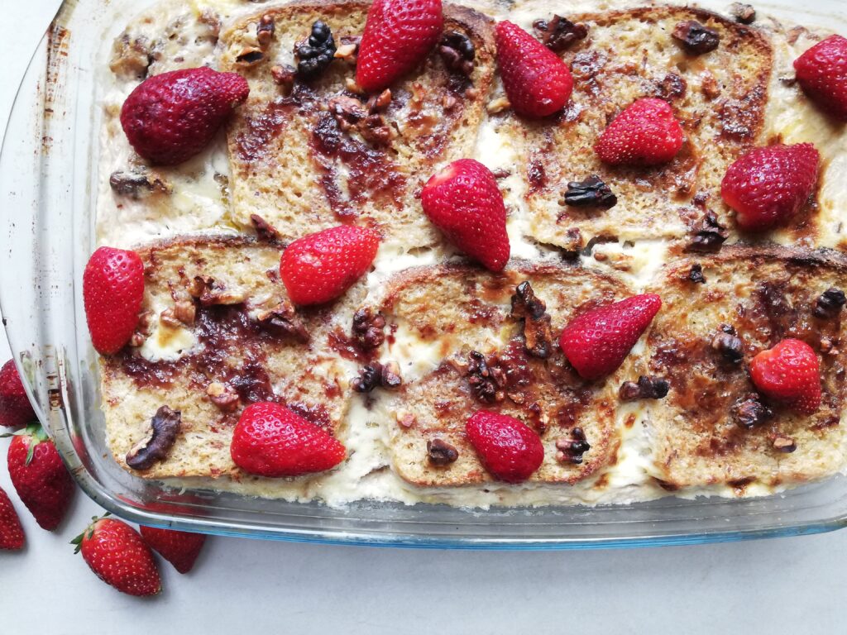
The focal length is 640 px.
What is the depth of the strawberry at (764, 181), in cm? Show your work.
Edges: (720, 186), (816, 186)
True size ≈ 3.9 cm
Size in pixels = 816 - 720 = 96 px
Depth = focal length * true size / size in pixels = 640 * 3.9 / 96 = 26.0 cm
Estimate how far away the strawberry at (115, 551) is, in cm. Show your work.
Edges: (89, 524), (157, 594)
True size ≈ 4.3 cm
Size in pixels = sqrt((157 - 89)^2 + (594 - 524)^2) = 98 px
Depth = focal length * true size / size in pixels = 640 * 4.3 / 98 = 28.1 cm
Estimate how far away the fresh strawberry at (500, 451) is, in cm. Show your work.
Edges: (470, 444), (542, 444)
True size ≈ 2.9 cm
Size in pixels = 542 - 470 = 72 px
Depth = focal length * true size / size in pixels = 640 * 2.9 / 72 = 25.8 cm
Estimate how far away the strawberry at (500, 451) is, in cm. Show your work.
Edges: (472, 446), (543, 446)
True size ≈ 2.8 cm
Size in pixels = 543 - 472 = 71 px
Depth = focal length * true size / size in pixels = 640 * 2.8 / 71 = 25.2 cm
